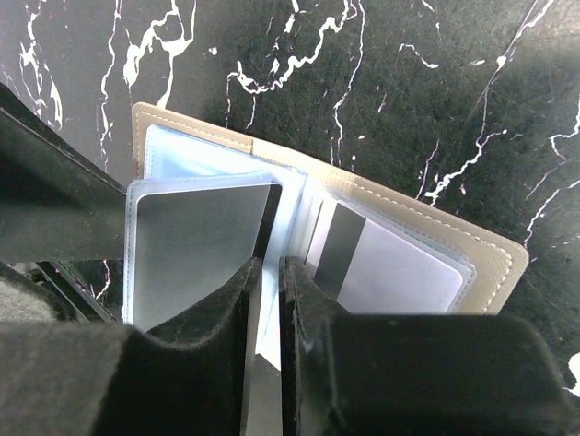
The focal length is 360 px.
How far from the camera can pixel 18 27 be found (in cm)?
23.2

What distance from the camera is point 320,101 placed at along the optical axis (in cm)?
12.9

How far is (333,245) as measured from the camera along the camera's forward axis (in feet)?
0.432

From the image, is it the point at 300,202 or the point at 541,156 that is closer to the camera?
the point at 541,156

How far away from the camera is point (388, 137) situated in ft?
0.389

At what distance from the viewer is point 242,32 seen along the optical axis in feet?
0.456

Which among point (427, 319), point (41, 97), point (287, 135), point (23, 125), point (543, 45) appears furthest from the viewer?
point (41, 97)

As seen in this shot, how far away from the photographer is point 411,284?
0.388 ft

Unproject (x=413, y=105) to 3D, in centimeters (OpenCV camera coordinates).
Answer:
(3.8, -3.5, 11.2)

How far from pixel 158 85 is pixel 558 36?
15.5 cm

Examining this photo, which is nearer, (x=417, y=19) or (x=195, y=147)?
(x=417, y=19)

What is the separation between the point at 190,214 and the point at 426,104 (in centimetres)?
7.8

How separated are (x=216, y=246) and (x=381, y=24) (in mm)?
87

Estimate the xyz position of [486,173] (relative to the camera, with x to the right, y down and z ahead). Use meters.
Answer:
(0.057, -0.013, 0.105)

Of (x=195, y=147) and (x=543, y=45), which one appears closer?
(x=543, y=45)

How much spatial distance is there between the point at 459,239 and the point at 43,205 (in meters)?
0.133

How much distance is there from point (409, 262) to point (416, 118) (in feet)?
0.149

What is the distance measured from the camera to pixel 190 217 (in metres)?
0.105

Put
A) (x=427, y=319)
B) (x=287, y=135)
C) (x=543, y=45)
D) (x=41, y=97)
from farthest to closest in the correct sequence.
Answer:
(x=41, y=97), (x=287, y=135), (x=543, y=45), (x=427, y=319)

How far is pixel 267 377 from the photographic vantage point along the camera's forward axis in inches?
7.39

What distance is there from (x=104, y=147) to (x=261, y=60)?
0.417ft

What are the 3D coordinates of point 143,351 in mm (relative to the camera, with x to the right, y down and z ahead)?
(-16, 14, 39)

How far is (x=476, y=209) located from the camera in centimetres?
10.9
